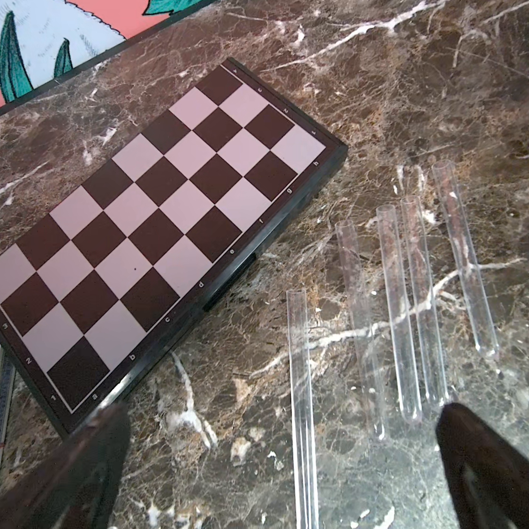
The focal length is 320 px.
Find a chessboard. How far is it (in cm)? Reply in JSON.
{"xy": [118, 271], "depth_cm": 23.5}
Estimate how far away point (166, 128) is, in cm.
27.4
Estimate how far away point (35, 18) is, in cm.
31.7
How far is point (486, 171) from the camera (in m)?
0.28
